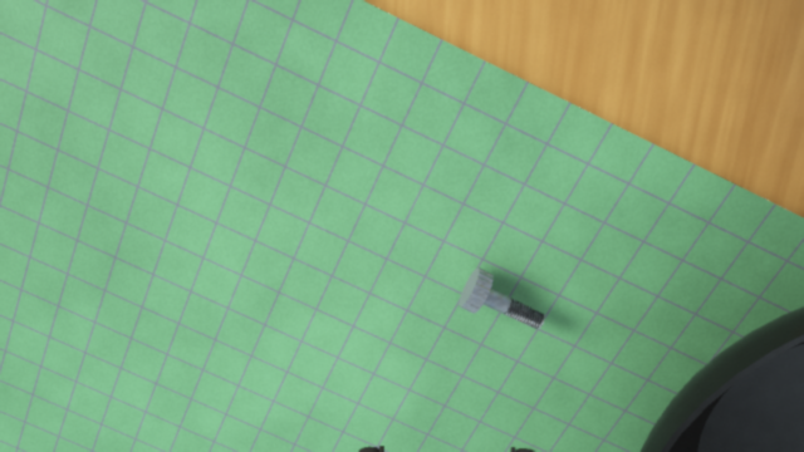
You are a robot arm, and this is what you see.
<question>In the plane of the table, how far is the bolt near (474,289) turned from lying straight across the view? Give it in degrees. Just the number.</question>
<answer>26</answer>
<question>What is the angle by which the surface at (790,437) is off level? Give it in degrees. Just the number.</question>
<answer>0</answer>
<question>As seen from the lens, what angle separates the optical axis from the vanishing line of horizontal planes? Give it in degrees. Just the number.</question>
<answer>71</answer>
